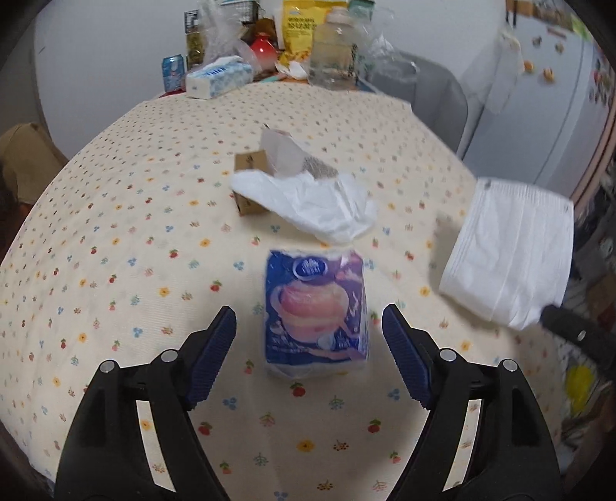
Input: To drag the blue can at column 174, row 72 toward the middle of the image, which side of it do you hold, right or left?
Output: Right
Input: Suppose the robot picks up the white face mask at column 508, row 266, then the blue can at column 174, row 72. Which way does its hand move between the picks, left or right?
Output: Left
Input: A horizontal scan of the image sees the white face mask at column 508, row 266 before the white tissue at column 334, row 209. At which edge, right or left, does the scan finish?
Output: Left
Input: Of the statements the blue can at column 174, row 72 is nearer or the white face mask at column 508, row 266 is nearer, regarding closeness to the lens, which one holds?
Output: The white face mask is nearer
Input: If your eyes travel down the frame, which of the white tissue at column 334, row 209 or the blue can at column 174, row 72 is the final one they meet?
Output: The white tissue
